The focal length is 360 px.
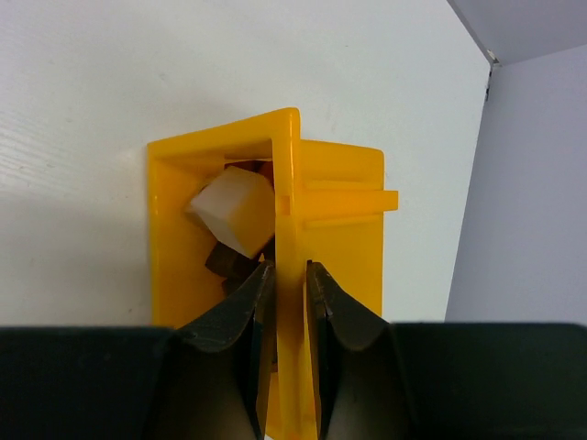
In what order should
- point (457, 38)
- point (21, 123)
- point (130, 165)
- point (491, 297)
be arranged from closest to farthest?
point (21, 123), point (130, 165), point (457, 38), point (491, 297)

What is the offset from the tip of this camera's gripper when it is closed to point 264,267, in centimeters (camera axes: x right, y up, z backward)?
(-0.9, 0.3, 1.7)

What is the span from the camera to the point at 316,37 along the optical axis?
0.295m

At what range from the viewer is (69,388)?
0.100 ft

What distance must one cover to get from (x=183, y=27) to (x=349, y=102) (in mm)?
157

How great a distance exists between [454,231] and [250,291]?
1.364ft

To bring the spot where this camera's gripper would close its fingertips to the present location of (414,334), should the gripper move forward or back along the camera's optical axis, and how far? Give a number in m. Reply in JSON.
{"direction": "back", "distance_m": 0.116}

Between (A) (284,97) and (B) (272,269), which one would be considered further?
(A) (284,97)

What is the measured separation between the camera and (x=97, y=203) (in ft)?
0.646

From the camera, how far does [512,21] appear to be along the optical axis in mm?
481

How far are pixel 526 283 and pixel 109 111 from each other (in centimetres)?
49.6

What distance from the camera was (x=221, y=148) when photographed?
0.524ft

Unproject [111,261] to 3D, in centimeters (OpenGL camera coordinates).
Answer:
(-10.1, -2.4, -20.3)

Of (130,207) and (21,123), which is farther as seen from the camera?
(130,207)

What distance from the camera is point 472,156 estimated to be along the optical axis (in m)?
0.485

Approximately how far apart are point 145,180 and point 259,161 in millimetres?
75

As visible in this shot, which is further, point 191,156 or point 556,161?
point 556,161

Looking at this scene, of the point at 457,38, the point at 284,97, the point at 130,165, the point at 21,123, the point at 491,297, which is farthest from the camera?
the point at 491,297

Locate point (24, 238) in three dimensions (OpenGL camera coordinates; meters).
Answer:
(-0.131, -0.010, -0.176)

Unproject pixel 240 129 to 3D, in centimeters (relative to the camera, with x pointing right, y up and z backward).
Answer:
(-2.0, 3.6, -14.5)

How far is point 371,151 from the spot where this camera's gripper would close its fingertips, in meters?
0.075

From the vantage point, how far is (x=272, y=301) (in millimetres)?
126

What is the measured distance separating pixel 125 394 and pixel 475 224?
563 millimetres

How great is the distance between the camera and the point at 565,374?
0.030m

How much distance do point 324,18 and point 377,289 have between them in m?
0.228

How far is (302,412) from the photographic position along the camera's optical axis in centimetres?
13.5

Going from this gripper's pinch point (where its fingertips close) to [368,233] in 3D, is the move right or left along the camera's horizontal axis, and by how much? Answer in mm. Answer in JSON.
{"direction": "right", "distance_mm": 41}
